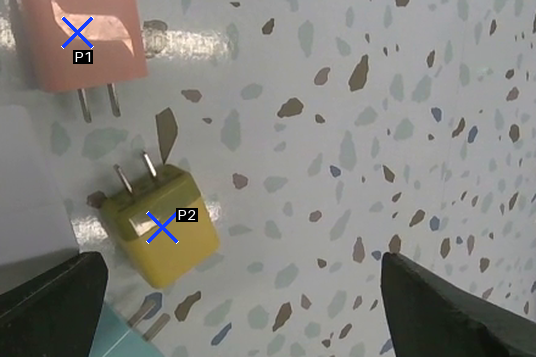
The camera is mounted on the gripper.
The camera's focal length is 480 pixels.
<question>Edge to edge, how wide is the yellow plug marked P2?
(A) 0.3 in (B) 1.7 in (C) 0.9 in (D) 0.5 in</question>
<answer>B</answer>
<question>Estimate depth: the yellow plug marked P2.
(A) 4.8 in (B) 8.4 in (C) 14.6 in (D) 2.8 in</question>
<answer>B</answer>
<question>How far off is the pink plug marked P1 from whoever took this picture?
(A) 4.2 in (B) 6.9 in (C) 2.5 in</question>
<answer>B</answer>
